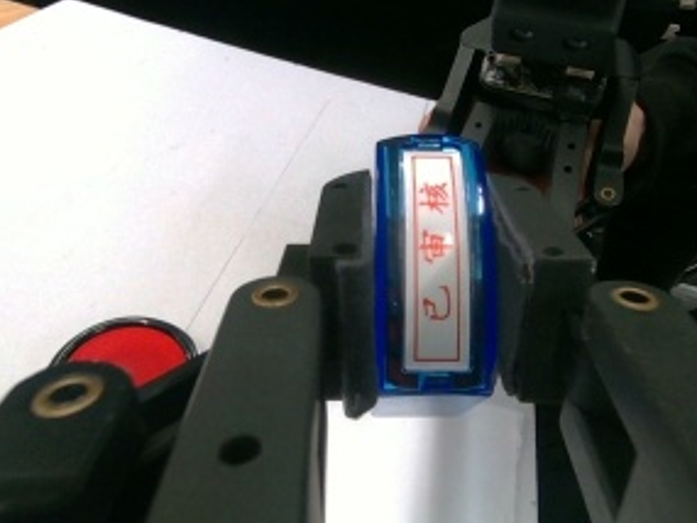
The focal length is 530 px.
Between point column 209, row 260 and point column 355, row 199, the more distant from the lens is point column 209, row 260.
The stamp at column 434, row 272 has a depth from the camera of 0.099 m.
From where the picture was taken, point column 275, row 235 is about 0.363 m away.
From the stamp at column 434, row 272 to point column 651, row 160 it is 0.233 m.
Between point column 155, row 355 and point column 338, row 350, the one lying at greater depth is point column 155, row 355.
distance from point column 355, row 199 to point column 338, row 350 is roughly 0.031 m
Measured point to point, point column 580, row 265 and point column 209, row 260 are 0.283 m apart.
